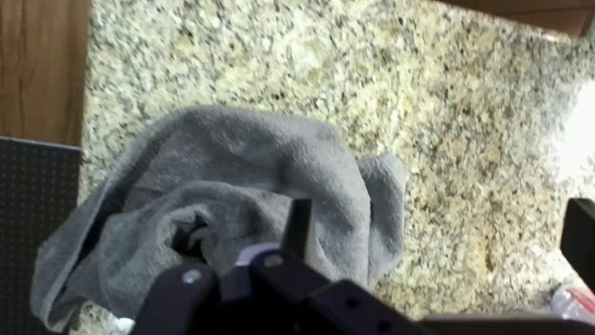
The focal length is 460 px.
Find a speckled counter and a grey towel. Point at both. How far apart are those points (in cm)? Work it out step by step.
Speckled counter: pixel (454, 109), depth ≈ 55.3 cm
Grey towel: pixel (265, 147), depth ≈ 48.4 cm
Gap across the image ≈ 21.9 cm
Depth gap = 55.3 − 48.4 = 6.9 cm
Total distance = √(gap across the image² + depth gap²) = √(21.9² + 6.9²) = 23.0 cm
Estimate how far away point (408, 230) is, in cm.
58.8
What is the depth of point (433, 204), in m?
0.583
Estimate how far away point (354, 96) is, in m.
0.529
